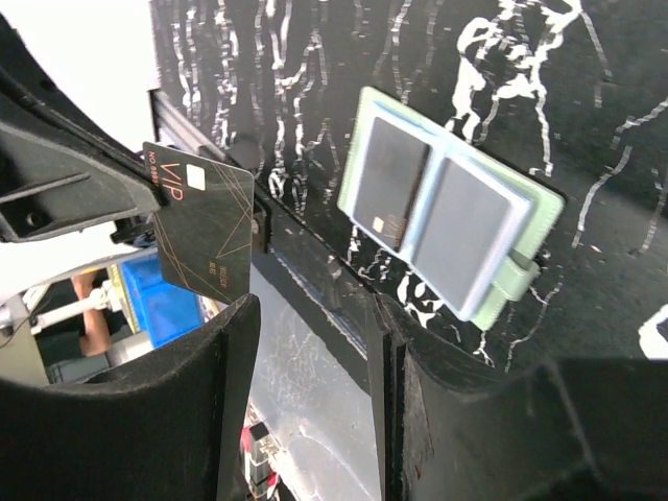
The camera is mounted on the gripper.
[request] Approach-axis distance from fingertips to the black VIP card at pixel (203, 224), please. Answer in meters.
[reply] 0.053 m
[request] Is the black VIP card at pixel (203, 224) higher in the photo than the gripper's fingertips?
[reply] yes
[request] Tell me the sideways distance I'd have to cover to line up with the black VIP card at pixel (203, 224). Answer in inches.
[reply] left by 2.1 in
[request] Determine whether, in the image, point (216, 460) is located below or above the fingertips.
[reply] below
